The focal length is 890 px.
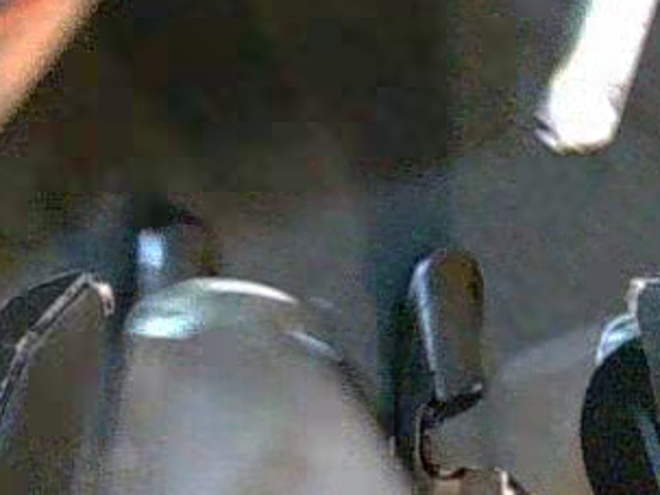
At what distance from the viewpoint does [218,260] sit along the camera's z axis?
2.199 ft

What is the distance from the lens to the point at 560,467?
39.3 cm

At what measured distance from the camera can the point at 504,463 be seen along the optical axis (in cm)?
50.1

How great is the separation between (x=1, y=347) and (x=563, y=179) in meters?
0.703

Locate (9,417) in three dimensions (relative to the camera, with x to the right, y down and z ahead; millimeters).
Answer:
(-28, 15, 78)

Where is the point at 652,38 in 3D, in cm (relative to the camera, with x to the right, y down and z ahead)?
(27.9, -18.1, 75.7)

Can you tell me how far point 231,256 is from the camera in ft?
2.219

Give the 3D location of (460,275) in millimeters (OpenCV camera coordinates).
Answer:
(102, 22, 694)

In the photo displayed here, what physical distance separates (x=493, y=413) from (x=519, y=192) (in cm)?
24.7

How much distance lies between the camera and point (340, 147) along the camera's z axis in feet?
2.257

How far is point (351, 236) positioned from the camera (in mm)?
700

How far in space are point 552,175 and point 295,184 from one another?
22.2 centimetres

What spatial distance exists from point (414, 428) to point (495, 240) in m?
0.168

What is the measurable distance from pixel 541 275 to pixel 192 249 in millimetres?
298

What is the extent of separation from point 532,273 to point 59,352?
68.6 centimetres

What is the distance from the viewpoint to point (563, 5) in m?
0.728

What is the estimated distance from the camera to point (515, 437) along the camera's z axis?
46.1cm

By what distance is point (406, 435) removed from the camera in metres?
0.699
